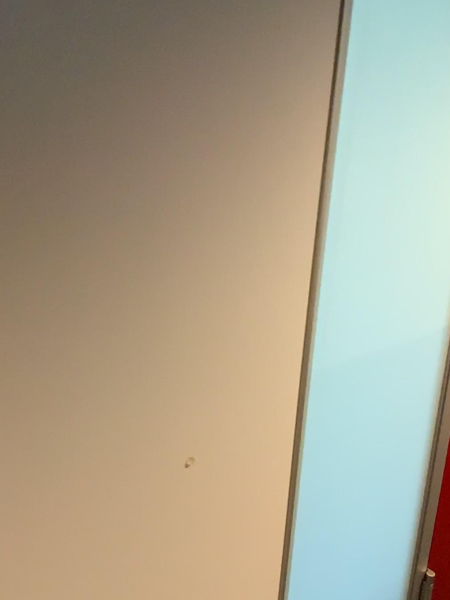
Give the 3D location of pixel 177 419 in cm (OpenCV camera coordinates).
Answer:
(-7, 17, 99)

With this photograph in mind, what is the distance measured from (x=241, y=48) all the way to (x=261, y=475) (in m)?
0.67

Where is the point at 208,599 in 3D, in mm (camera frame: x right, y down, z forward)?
(-27, 484, 1157)

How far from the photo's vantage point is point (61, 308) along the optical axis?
82cm

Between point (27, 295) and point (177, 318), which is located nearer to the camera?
point (27, 295)

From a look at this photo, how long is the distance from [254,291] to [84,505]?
1.22 ft

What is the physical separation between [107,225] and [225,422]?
0.38 metres

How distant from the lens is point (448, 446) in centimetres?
161

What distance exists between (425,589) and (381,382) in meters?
0.69

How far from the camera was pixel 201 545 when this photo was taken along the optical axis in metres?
1.11

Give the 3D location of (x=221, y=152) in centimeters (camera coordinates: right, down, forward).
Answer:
(0, -19, 91)

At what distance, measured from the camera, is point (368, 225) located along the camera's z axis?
118 cm

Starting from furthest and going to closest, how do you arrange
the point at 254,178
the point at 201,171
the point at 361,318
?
the point at 361,318
the point at 254,178
the point at 201,171

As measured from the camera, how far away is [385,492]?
148cm

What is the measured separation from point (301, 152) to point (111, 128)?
0.32 metres

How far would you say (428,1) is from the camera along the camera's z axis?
112cm

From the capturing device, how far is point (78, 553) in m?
0.94

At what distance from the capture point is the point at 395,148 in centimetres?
117

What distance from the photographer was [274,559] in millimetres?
1265

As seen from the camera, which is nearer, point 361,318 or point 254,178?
point 254,178

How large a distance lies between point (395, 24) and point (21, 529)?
0.89 meters

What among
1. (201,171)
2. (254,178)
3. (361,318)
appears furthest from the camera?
(361,318)
